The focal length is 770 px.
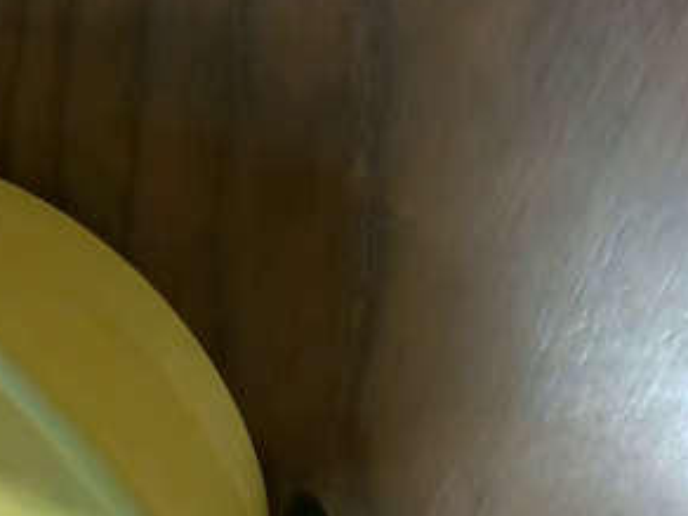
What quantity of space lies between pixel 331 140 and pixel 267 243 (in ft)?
0.04

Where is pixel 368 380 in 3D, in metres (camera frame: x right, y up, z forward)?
(0.003, -0.015, 0.091)

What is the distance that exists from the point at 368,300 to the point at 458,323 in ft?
0.03

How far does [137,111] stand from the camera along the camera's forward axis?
0.08 m

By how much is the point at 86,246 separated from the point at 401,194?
3.5cm

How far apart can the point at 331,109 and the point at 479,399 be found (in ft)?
0.12

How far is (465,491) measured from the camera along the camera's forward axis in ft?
0.31

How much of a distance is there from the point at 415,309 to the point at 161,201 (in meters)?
0.03

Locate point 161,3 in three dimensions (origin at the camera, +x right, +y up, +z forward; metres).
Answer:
(-0.020, 0.027, 0.080)

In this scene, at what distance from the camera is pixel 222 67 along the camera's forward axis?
82 mm

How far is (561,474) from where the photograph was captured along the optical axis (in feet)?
0.31

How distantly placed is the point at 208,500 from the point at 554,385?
0.140 ft

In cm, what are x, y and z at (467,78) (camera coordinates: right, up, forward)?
(1.2, 1.8, 8.1)

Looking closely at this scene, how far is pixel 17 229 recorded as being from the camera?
73mm

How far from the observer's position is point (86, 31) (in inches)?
3.21

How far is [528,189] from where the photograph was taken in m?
0.08

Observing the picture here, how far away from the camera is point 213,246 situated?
0.288ft

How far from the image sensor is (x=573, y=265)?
0.282 feet
